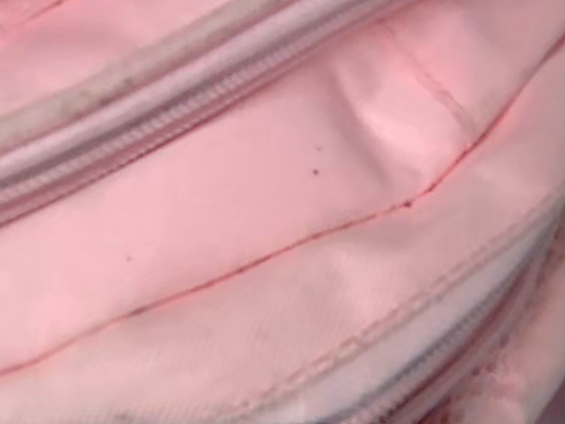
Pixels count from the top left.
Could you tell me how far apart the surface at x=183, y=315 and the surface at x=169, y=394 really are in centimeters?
1.1
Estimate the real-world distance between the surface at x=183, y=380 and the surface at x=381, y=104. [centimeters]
5.7
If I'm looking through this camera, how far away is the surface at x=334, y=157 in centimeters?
10.5
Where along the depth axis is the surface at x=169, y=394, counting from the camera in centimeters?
9.4
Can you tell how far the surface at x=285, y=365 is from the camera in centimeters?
9.3
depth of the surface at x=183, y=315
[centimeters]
9.7
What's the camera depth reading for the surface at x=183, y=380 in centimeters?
9.4
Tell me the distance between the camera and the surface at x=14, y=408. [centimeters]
9.7
